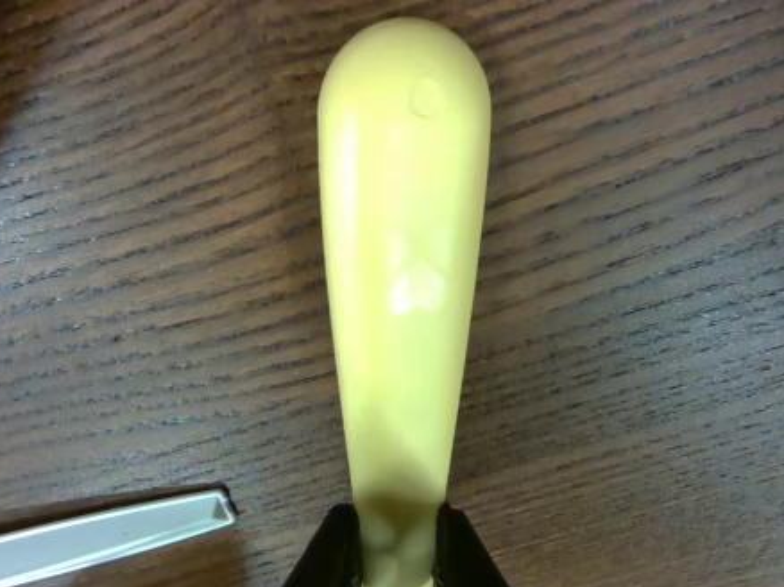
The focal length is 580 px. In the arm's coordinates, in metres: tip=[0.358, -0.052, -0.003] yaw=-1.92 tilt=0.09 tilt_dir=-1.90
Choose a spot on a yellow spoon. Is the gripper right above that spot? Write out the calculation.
Yellow spoon: at (403, 104)
Spot straight below the gripper: (394, 533)
Error right in the image ≈ 0.000 m
Error up in the image ≈ 0.066 m
Image right, in the arm's axes = (cos(yaw), sin(yaw)) = (cos(-1.92), sin(-1.92)) = (-0.342, -0.940)
Image up, in the arm's axes = (-sin(yaw), cos(yaw)) = (0.940, -0.342)
Move = error right × image right + error up × image up = 0.000 × (-0.342, -0.940) + 0.066 × (0.940, -0.342) = (0.062, -0.023) m
Target = tip + move = (0.358, -0.052) + (0.062, -0.023) = (0.420, -0.075) m
Length of the move = √(0.062² + (-0.023)²) = 0.066 m
Lined up (within 0.02 m)? 0.066 ≥ 0.02, so no
